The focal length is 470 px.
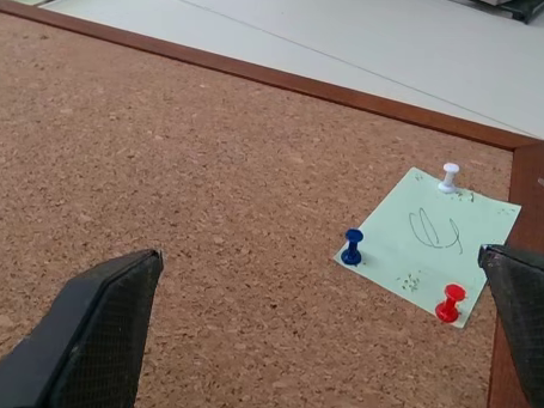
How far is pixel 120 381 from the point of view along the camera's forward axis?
0.076 meters

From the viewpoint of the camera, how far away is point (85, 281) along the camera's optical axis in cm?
7.8

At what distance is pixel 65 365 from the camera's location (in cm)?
6.1

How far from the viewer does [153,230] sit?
17.8 centimetres

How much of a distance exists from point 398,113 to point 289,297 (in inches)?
5.71

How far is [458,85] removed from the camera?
32.6cm

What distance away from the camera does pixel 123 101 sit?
25.0 cm

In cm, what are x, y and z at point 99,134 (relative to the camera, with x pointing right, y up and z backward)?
(-8.1, 3.3, -22.4)

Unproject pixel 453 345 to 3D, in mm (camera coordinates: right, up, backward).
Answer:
(58, -45, -149)

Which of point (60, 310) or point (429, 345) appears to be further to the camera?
point (429, 345)

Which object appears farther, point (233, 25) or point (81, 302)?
point (233, 25)

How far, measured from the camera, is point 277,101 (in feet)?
0.864

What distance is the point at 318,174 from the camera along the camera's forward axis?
214 millimetres

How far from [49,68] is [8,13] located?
9.8cm

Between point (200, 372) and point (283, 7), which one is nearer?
point (200, 372)

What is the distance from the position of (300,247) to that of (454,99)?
0.190m

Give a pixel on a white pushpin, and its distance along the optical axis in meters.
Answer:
(448, 176), 0.207 meters

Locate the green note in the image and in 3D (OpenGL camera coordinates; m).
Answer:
(432, 241), at (0.063, -0.015, -0.185)

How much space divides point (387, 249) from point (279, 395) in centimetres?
7.4
